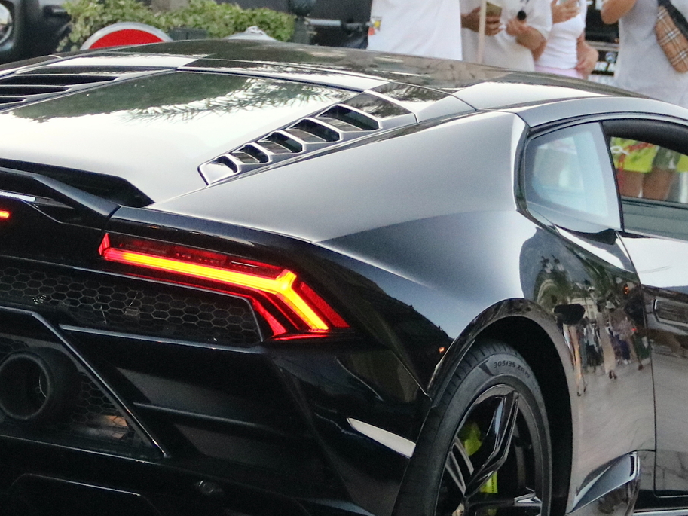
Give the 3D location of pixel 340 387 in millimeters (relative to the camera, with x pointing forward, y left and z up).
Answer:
(4514, 7, -238)

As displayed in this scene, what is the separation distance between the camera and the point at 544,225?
5257 millimetres

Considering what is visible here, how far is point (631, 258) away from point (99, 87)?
127 centimetres

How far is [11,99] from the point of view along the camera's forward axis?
541 centimetres

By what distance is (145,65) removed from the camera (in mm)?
5902

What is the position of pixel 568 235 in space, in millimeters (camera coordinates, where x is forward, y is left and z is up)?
(5355, -490, 49)

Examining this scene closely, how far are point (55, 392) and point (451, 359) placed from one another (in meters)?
0.76

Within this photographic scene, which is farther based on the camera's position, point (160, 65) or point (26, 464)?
point (160, 65)

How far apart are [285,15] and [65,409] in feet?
26.7

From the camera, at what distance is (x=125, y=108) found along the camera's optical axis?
5300mm

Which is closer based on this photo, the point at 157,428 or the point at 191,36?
the point at 157,428

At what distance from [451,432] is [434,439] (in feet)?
0.22

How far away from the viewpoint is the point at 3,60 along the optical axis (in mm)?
11956

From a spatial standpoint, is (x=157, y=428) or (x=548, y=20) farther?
(x=548, y=20)

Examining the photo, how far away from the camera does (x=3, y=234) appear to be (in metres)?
4.60

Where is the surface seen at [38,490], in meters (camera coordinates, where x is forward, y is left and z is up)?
(4.55, 0.57, -0.43)

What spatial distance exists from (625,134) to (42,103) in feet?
4.71

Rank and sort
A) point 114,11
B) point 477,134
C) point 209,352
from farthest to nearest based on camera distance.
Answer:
point 114,11, point 477,134, point 209,352

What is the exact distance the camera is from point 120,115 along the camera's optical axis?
5.22 meters

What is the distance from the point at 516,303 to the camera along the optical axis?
16.3ft

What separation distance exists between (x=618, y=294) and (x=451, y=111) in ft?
1.80

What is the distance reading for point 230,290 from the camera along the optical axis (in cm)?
451

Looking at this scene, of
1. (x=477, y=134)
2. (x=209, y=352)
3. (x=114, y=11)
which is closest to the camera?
(x=209, y=352)
